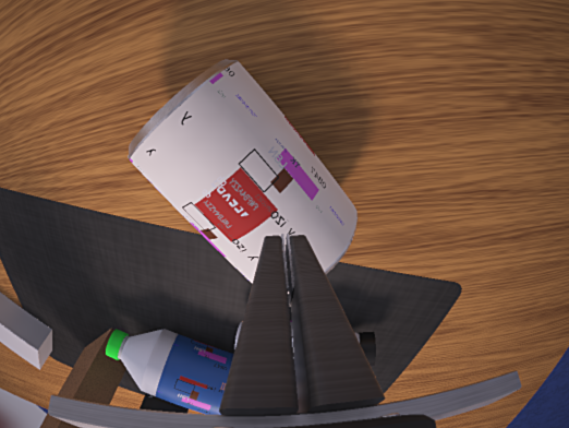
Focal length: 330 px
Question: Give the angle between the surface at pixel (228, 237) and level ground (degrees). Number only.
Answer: 15

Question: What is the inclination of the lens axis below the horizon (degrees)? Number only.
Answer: 58

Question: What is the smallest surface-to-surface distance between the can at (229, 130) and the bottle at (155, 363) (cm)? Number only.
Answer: 13

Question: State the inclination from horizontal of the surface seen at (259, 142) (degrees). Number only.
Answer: 49

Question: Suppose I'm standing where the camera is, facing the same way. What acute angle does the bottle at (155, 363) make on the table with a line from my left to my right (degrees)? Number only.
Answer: 21

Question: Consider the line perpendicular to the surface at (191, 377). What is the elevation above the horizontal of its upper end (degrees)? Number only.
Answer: 31

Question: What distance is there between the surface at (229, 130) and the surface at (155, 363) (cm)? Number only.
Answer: 23

